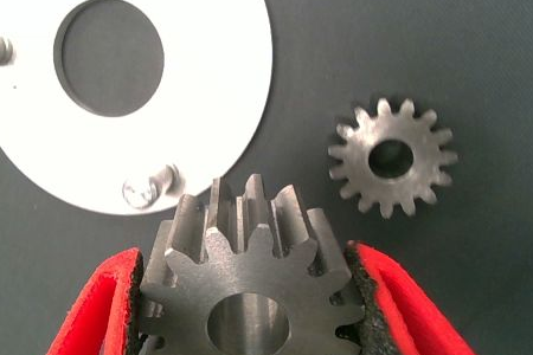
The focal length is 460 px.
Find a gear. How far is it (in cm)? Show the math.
Position in the image: (231, 288)
Edge pixels: (142, 313), (350, 278)
Size in pixels = √((350 − 142)² + (313 − 278)²) = 211 px
Actual size ≈ 3.8 cm
Depth = focal length × actual size / size in pixels = 460 × 3.8 / 211 = 8.3 cm
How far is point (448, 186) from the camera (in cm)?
17.5
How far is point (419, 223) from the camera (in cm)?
18.1
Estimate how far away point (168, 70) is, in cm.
18.4
